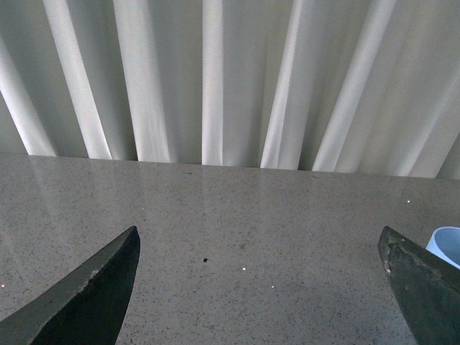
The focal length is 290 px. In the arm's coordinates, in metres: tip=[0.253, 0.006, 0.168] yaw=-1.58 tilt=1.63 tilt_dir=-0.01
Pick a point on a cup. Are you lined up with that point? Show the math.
Cup: pixel (449, 244)
Going straight down, the gripper lands: below the picture
Error right in the picture ~ 0.275 m
Error up in the picture ~ 0.203 m
Picture right, in the arm's axes = (cos(yaw), sin(yaw)) = (cos(-1.58), sin(-1.58)) = (-0.009, -1.000)
Picture up, in the arm's axes = (-sin(yaw), cos(yaw)) = (1.000, -0.009)
Move = error right * picture right + error up * picture up = 0.275 * (-0.009, -1.000) + 0.203 * (1.000, -0.009) = (0.201, -0.277) m
Goal = tip + move = (0.253, 0.006) + (0.201, -0.277) = (0.454, -0.271) m
Length of the move = sqrt(0.201**2 + (-0.277)**2) = 0.342 m
Lined up (within 0.02 m)? 0.342 >= 0.02, so no
